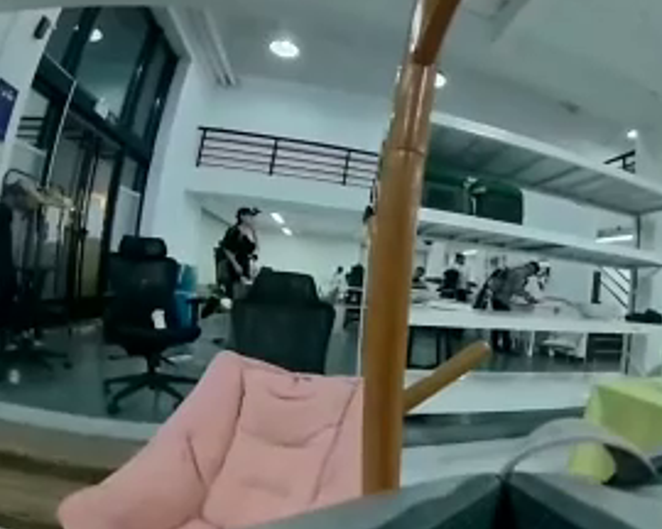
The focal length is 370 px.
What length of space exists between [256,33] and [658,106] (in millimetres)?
5661

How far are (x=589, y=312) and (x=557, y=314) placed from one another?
0.262m

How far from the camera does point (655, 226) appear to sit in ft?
6.132

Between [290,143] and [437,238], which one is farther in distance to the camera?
[290,143]

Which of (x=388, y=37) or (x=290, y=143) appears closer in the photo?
(x=388, y=37)

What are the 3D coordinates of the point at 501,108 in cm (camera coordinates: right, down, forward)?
(230.6, -237.4, 485.1)

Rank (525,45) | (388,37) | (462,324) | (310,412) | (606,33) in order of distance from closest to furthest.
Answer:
(310,412) → (462,324) → (606,33) → (525,45) → (388,37)

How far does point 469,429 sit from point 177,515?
1.733 metres

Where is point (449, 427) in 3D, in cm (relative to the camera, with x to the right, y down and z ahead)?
(67.0, 101.4, 207.4)

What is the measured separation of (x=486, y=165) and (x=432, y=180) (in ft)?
1.494

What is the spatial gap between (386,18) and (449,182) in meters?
1.143

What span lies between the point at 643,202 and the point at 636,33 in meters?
1.094

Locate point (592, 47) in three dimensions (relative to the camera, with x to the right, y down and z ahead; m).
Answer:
(1.528, -1.502, 1.817)

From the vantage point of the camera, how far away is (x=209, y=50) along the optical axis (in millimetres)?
6154

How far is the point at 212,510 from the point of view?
37.64 inches

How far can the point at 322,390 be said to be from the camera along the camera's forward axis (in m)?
1.086

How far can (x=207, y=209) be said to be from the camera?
745.0 cm

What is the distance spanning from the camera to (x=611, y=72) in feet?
6.433

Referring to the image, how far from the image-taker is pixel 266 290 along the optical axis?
6.343ft

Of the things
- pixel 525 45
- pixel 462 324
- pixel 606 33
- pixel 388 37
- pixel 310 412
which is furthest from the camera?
pixel 388 37

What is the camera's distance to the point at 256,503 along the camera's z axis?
96.2 centimetres

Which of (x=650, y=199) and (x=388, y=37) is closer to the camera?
(x=650, y=199)

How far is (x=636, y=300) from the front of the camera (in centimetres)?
199.4
